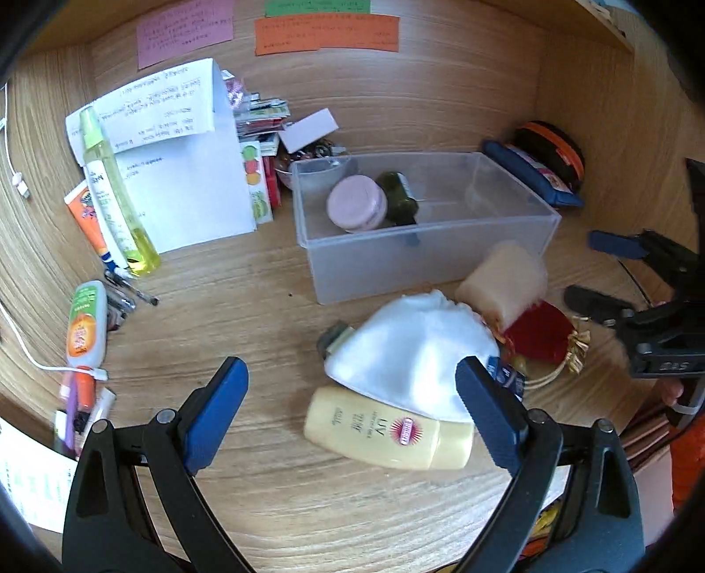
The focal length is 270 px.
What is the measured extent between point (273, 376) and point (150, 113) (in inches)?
10.14

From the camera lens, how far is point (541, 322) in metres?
0.20

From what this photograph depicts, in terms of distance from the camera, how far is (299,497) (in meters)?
0.13

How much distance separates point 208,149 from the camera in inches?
9.01

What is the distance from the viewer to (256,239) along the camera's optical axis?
30.3 cm

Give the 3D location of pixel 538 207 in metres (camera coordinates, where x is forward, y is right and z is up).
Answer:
(0.236, 0.202, 0.085)

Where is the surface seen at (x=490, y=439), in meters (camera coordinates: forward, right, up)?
(0.071, 0.046, -0.051)

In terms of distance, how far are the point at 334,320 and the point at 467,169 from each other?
280 mm

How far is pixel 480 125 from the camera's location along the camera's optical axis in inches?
15.97

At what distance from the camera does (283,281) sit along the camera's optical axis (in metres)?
0.26

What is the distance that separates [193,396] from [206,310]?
0.17 m

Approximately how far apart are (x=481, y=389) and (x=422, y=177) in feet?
0.99

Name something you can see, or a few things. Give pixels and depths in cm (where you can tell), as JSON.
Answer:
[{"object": "pink round compact", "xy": [357, 209], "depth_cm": 26.6}, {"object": "gold bow", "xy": [577, 348], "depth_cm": 16.8}, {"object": "yellow spray bottle", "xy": [114, 194]}, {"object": "clear plastic bin", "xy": [432, 264]}, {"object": "dark green bottle", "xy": [398, 198], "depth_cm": 28.4}, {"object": "yellow lotion bottle", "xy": [383, 432], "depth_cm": 13.9}]

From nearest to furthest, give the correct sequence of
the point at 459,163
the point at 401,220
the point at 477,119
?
the point at 401,220
the point at 459,163
the point at 477,119

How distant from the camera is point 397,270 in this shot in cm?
22.4

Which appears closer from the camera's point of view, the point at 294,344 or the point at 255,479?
the point at 255,479

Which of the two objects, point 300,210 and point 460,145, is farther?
point 460,145

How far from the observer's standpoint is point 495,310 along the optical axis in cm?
17.9
